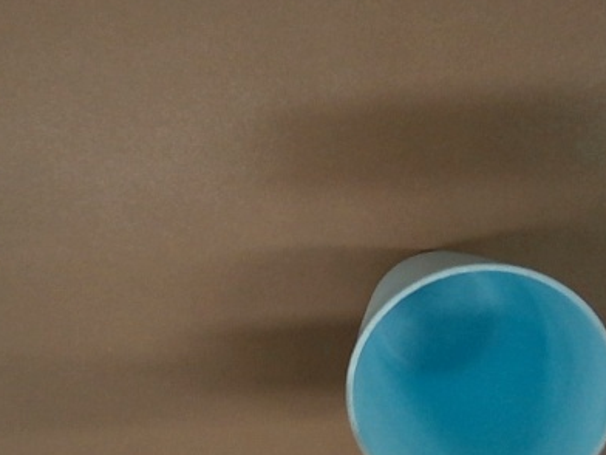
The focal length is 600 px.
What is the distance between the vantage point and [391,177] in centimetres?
24.4

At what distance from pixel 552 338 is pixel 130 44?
197 millimetres

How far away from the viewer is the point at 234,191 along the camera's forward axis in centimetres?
24.8

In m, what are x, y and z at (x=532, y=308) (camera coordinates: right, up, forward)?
(0.089, -0.032, 0.230)

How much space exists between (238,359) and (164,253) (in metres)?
0.06

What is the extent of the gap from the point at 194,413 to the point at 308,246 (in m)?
0.09

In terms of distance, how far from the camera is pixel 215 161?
24.7 cm

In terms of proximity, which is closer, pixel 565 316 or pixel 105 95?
pixel 565 316

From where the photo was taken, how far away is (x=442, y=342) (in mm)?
251

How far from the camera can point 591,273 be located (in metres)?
0.24

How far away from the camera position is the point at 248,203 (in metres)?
0.25

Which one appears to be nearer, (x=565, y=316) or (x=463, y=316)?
(x=565, y=316)

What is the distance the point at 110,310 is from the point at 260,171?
0.09 meters

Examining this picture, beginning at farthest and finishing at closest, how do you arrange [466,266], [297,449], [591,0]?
[297,449] > [591,0] > [466,266]

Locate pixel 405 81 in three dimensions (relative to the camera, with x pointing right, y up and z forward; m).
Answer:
(0.040, 0.057, 0.239)

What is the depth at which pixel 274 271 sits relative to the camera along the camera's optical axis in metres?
0.25

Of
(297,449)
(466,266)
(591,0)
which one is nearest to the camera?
(466,266)

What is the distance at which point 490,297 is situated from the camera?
246 millimetres

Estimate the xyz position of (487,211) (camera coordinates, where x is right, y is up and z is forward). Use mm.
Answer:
(75, 6, 244)

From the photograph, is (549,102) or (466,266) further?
(549,102)

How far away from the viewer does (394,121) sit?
0.792 ft

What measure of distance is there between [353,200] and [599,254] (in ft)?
0.34

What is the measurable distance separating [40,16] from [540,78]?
198 mm
